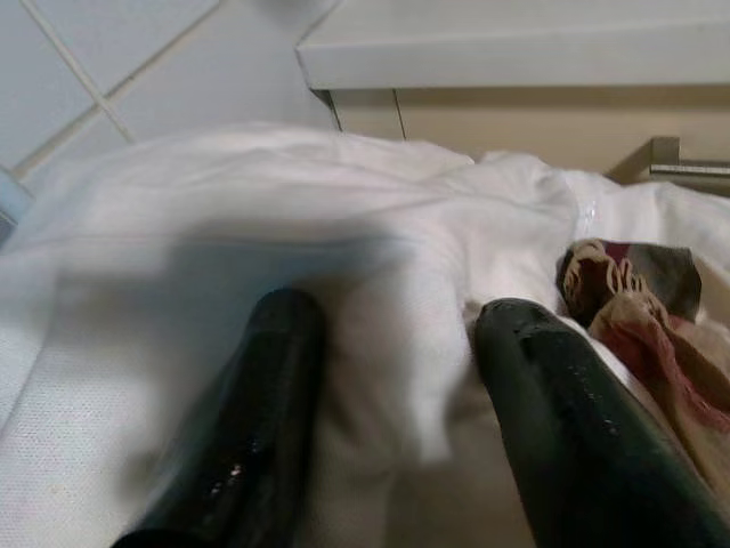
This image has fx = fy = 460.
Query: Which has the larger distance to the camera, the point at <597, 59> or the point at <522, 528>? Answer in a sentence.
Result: Seen from the camera, of the point at <597, 59> and the point at <522, 528> the further one is the point at <597, 59>.
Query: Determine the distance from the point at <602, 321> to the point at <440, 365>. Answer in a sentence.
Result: A string stretched from the point at <602, 321> to the point at <440, 365> would measure 3.1 inches.
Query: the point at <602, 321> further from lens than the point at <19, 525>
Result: Yes
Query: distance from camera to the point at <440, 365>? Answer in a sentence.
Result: The camera is separated from the point at <440, 365> by 3.3 inches.
